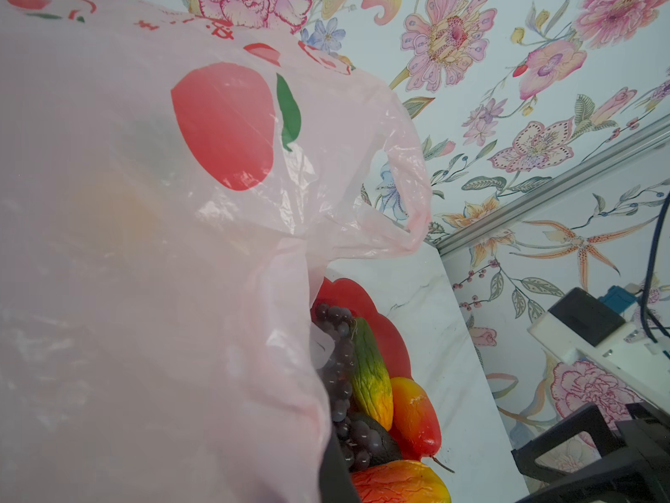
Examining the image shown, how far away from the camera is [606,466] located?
0.175 m

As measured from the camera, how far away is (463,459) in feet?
1.592

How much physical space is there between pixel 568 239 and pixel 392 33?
0.604 metres

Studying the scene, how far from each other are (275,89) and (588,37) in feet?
2.025

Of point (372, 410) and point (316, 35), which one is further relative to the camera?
point (316, 35)

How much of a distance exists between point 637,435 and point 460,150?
552 mm

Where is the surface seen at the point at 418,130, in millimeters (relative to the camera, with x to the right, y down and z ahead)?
(164, -228, 582)

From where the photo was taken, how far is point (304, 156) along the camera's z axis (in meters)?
0.128

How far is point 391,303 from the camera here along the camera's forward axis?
544 millimetres

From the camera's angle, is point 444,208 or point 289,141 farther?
point 444,208

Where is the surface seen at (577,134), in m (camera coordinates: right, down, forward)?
(0.507, -0.232, 0.646)

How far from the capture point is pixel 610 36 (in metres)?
0.492

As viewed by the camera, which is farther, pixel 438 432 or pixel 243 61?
pixel 438 432

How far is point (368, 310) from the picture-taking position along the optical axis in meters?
0.401

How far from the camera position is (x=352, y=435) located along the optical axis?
27.2cm

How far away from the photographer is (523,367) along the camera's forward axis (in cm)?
71.0

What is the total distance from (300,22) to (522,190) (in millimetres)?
661
